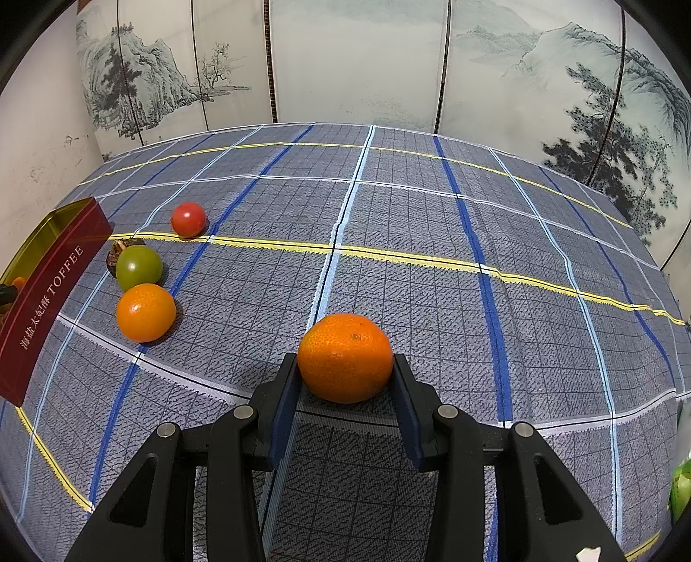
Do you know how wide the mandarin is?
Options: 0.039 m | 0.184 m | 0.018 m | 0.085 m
0.039 m
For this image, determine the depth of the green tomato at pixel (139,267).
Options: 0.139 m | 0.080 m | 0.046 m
0.139 m
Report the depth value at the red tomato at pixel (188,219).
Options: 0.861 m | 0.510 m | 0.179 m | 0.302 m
0.179 m
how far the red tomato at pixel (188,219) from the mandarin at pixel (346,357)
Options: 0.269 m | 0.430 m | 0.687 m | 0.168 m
0.168 m
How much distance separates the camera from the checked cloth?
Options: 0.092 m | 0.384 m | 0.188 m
0.188 m
